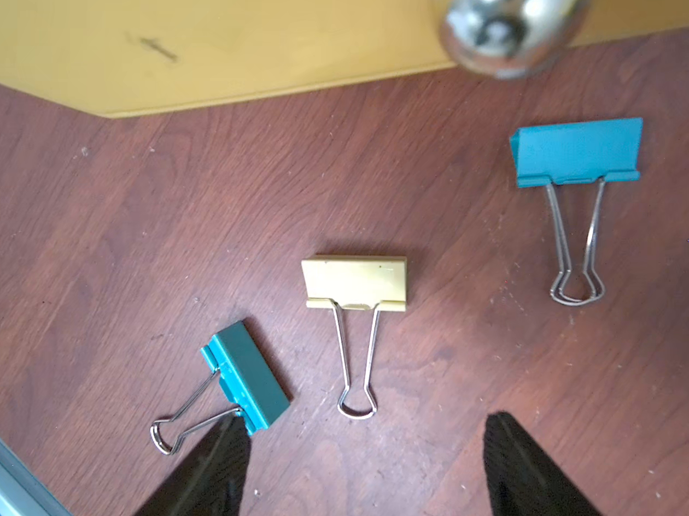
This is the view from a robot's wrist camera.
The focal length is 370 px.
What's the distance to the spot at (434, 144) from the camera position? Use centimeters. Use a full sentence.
The z-distance from the camera to the spot at (434, 144) is 18.4 centimeters.
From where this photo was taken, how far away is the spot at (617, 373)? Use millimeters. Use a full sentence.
Measured from the camera, the spot at (617, 373) is 172 millimeters away.
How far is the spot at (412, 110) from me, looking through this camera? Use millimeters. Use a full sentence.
From the viewpoint of this photo, the spot at (412, 110) is 186 millimeters away.
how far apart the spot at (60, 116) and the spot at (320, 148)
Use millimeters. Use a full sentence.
In the real scene, the spot at (60, 116) and the spot at (320, 148) are separated by 162 millimeters, point to point.
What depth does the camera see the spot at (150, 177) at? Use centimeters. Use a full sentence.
In this image, the depth of the spot at (150, 177) is roughly 21.8 centimeters.
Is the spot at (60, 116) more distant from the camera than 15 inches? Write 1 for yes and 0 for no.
0
